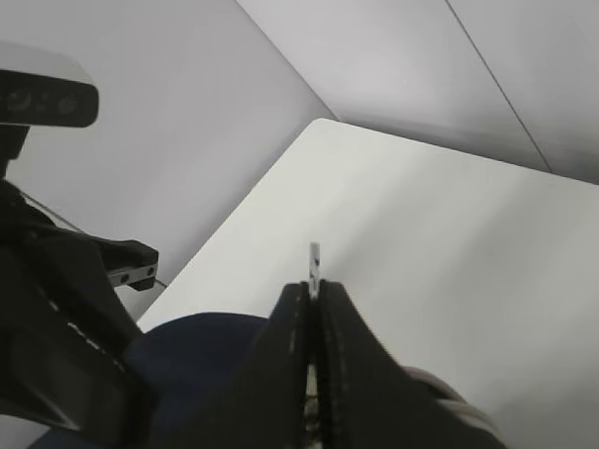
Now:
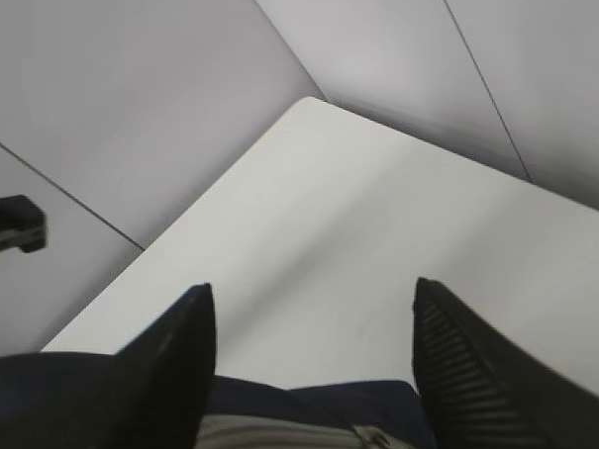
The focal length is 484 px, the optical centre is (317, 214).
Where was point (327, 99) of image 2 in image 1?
[338, 118]
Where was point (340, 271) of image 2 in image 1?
[362, 288]
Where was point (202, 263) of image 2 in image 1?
[224, 293]
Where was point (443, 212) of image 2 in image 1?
[465, 216]
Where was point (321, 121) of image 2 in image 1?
[334, 140]
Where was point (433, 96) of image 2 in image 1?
[444, 100]
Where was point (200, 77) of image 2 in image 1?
[212, 109]
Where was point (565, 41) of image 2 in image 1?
[574, 18]
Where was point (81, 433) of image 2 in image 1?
on the gripper
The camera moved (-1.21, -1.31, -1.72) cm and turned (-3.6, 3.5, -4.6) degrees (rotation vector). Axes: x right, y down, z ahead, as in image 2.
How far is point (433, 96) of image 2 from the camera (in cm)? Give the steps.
Same point in image 1: (444, 100)
Lens distortion: small
Corrected for the turn = (444, 100) rotated by (3.6, -3.5, 4.6) degrees = (425, 79)
Shift in y = 79 - 96 = -17 px
Pixels from centre = 79 - 214 = -135 px
Depth = (focal length * move down - pixels from centre * move ahead) / shift = (484 * (-1.31) - (-135) * (-1.72)) / (-17) = (-634.04 - 232.2) / (-17) = -866.24 / (-17) = 51.0 cm
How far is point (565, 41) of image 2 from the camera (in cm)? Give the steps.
Same point in image 1: (574, 18)
Lens distortion: small
Corrected for the turn = (574, 18) rotated by (3.6, -3.5, 4.6) degrees = (559, 9)
Shift in y = 9 - 41 = -32 px
Pixels from centre = 9 - 214 = -205 px
Depth = (focal length * move down - pixels from centre * move ahead) / shift = (484 * (-1.31) - (-205) * (-1.72)) / (-32) = (-634.04 - 352.6) / (-32) = -986.64 / (-32) = 30.8 cm
